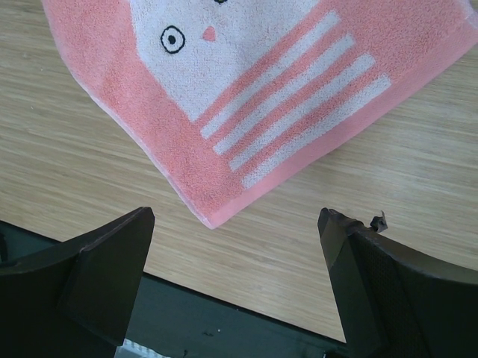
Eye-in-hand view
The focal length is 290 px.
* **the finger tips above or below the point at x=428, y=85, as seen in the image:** below
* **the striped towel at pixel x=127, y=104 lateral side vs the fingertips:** left
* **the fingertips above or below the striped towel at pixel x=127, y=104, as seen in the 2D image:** below
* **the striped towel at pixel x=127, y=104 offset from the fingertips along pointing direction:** 13.0cm
